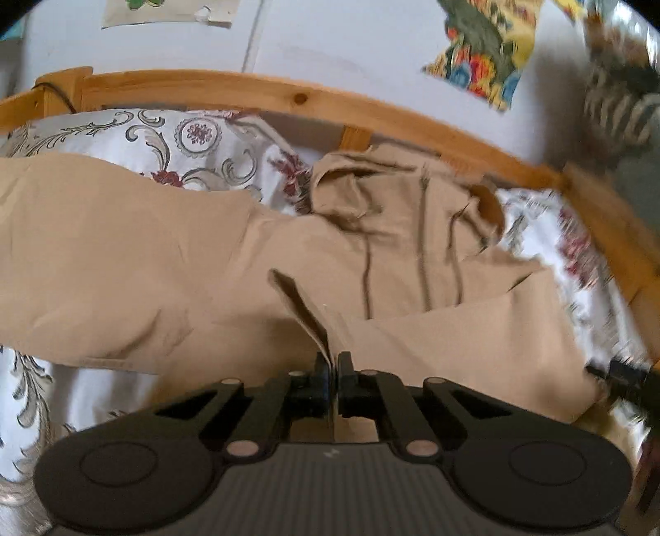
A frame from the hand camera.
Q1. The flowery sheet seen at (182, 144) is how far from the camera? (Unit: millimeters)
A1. 312 mm, roughly.

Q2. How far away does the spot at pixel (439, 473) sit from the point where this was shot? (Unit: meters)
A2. Depth: 0.050 m.

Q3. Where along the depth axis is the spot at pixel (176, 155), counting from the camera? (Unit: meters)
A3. 0.302 m, roughly.

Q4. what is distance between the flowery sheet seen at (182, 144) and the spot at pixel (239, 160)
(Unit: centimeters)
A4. They're about 8.5 cm apart.

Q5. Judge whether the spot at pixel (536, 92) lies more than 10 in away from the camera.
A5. Yes.

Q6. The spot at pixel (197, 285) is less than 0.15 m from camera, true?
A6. No.

